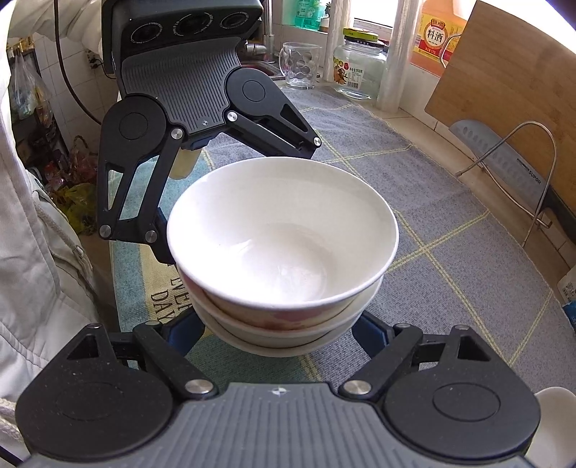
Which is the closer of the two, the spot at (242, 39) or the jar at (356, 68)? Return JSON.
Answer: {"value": "spot at (242, 39)"}
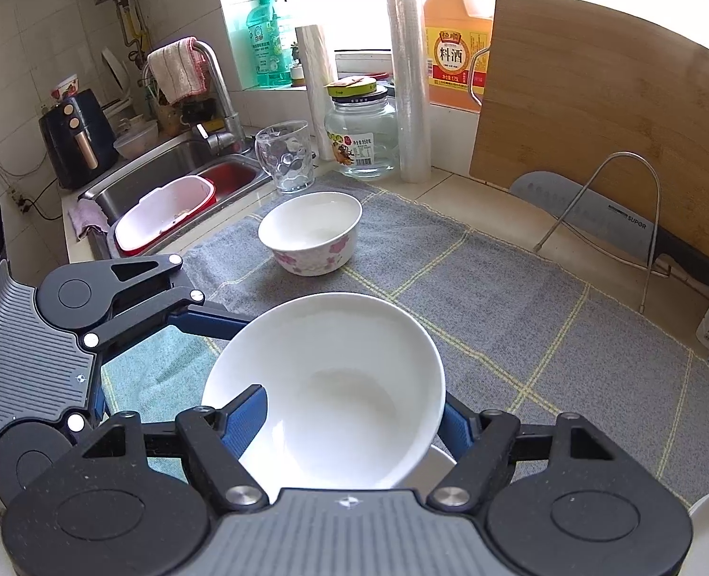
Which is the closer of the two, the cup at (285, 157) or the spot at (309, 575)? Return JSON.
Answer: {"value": "spot at (309, 575)"}
